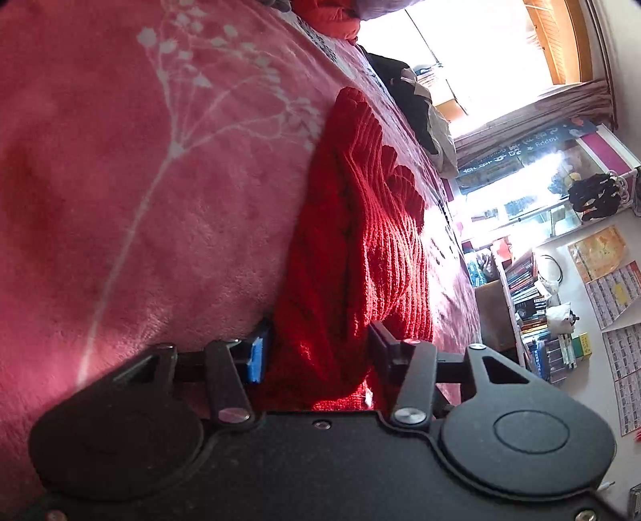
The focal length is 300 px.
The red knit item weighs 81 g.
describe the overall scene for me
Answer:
The view is turned sideways and shows a bed with a pink plush blanket that has a pale branch pattern. A black gripper in the foreground is at a red ribbed knit item lying on the blanket. On the right there's a bright window, shelves of books and some papers on the wall.
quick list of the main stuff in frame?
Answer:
black gripper, red knit item, pink blanket, books, window, wall papers
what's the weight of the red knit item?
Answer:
The red knit item weighs 81 g.
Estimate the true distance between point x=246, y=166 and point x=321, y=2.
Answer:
0.467 meters.
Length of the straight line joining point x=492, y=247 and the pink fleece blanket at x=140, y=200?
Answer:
2.060 meters.
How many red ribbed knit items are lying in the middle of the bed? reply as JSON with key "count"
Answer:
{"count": 1}
